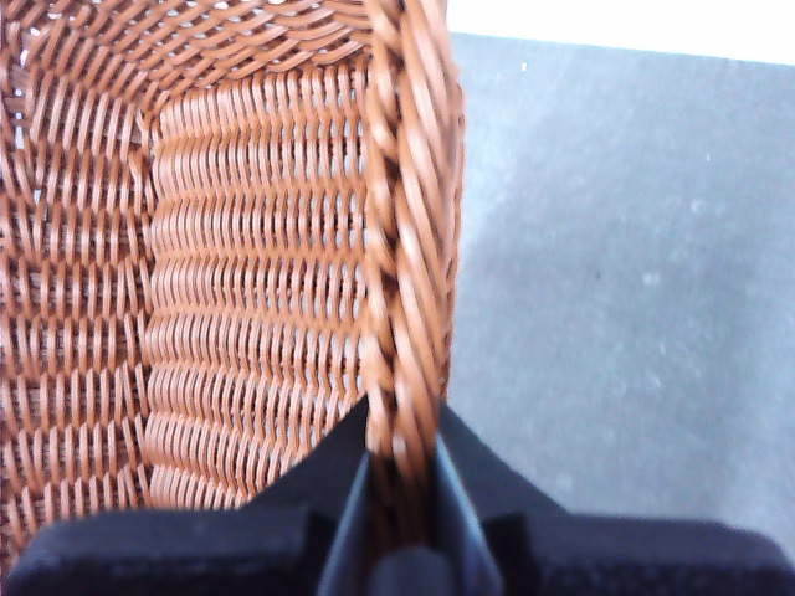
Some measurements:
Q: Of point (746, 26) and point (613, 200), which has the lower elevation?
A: It's point (613, 200).
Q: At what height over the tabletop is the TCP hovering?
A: The tips are 292 millimeters up.
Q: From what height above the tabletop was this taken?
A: It's 418 millimeters up.
